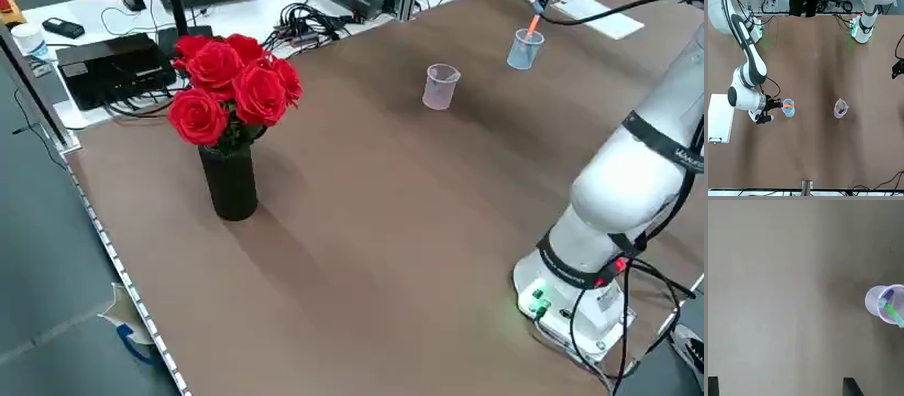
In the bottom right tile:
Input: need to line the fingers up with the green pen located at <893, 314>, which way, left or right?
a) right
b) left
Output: a
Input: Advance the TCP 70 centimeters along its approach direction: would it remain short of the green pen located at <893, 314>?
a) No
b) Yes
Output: a
